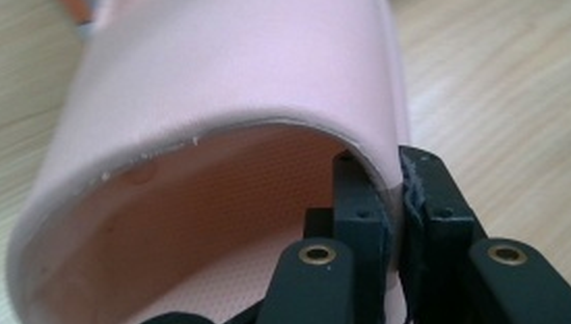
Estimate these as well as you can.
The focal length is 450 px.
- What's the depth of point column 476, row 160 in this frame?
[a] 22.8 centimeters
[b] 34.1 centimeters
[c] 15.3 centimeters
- a
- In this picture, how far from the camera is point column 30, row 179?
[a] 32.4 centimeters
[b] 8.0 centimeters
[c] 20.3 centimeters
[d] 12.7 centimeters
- c
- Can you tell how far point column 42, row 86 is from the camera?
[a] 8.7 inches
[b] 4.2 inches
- a
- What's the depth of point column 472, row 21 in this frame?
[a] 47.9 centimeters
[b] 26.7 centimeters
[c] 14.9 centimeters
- b
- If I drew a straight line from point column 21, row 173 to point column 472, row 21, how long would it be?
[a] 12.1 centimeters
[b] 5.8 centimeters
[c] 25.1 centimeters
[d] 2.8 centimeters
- c
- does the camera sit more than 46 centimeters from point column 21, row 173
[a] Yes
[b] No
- b
